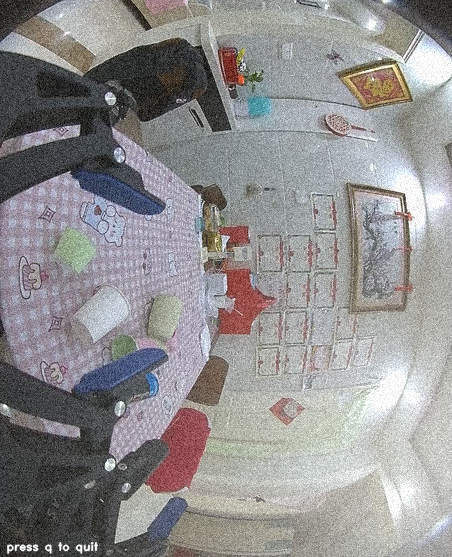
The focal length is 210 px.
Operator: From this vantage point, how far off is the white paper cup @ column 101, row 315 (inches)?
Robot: Approximately 11.2 inches.
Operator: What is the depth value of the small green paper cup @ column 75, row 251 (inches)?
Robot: Approximately 9.3 inches.
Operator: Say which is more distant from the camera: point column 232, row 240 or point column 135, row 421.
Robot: Point column 232, row 240.
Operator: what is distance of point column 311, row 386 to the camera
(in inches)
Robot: Approximately 59.7 inches.
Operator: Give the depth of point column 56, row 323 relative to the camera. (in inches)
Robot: Approximately 9.6 inches.
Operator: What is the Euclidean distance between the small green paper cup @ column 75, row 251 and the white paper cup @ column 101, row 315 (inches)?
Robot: Approximately 4.1 inches.
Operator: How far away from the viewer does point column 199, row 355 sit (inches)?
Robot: Approximately 37.4 inches.
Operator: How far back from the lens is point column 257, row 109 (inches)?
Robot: Approximately 47.0 inches.
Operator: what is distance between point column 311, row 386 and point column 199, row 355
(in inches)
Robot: Approximately 45.8 inches.
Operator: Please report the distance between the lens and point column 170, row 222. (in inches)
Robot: Approximately 25.9 inches.
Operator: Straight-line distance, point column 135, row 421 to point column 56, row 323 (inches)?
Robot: Approximately 12.8 inches.
